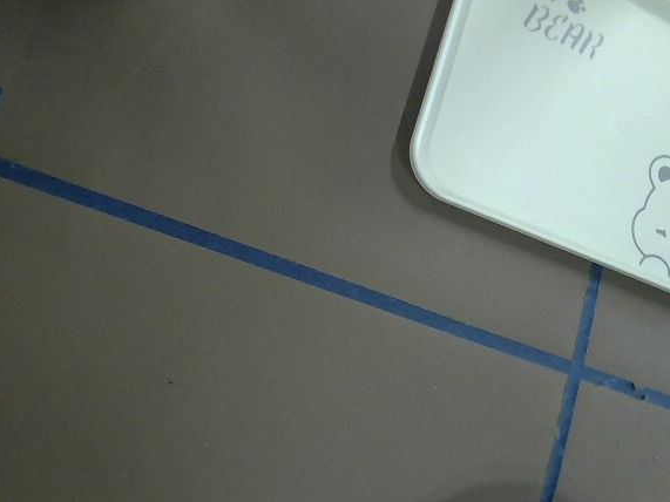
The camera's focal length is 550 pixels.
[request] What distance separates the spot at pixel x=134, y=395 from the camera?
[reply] 11.8 inches
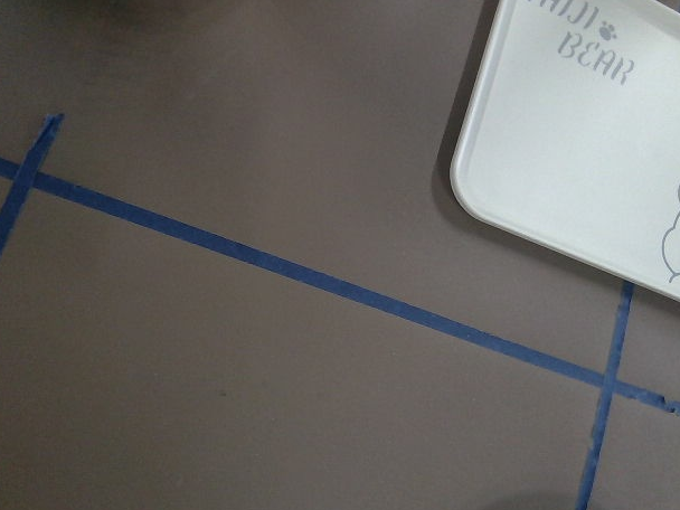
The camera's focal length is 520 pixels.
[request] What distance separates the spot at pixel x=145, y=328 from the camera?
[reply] 11.7 inches
